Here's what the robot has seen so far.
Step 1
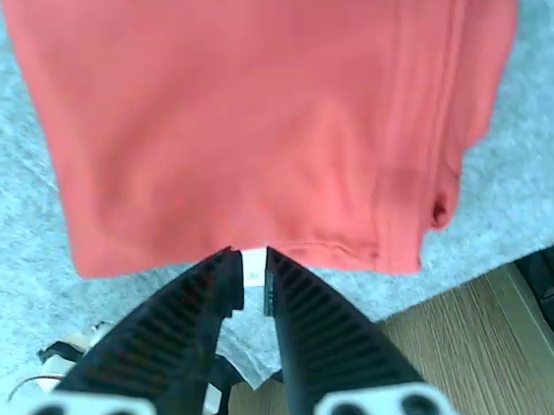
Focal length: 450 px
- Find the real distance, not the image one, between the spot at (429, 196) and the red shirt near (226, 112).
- About 8.3 centimeters apart.
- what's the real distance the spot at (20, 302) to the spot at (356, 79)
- I'd say 22.7 centimeters.
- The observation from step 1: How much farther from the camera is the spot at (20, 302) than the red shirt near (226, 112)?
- By about 8.8 centimeters.
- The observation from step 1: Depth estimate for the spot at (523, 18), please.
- The depth is 15.1 centimeters.
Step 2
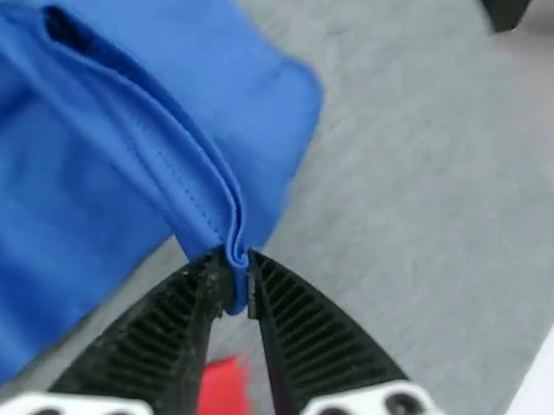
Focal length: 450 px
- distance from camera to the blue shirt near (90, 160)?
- It's 22.2 centimeters away.
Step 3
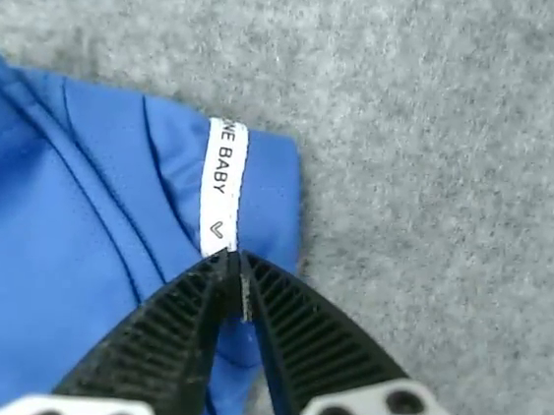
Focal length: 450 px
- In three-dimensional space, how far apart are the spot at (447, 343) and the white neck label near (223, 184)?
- About 9.5 centimeters, straight-line.
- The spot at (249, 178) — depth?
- Maybe 13.4 centimeters.
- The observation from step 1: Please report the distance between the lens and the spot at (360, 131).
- Looks like 16.5 centimeters.
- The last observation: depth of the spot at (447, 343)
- Around 15.6 centimeters.
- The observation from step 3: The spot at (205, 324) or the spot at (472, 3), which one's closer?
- The spot at (205, 324).
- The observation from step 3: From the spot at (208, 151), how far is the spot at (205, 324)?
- About 5.2 centimeters, straight-line.
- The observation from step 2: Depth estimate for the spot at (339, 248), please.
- The camera is 33.2 centimeters from the spot at (339, 248).
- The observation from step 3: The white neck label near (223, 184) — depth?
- Approximately 13.2 centimeters.
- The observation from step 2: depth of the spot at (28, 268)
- The spot at (28, 268) sits about 22.0 centimeters away.
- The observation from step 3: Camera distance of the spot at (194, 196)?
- Looks like 13.3 centimeters.
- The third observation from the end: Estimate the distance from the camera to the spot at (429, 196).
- It's 16.8 centimeters away.
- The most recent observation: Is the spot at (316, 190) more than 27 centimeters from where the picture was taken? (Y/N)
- N.
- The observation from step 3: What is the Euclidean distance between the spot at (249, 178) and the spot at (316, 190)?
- I get 2.4 centimeters.
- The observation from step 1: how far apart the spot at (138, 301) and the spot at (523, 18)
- Somewhere around 21.7 centimeters.
